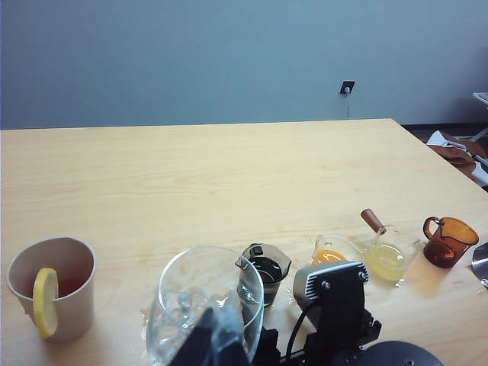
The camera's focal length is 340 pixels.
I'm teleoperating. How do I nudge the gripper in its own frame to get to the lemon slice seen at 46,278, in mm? Left 162 millimeters, down 131 millimeters and forward 149 millimeters
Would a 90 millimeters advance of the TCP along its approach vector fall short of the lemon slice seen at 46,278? Yes
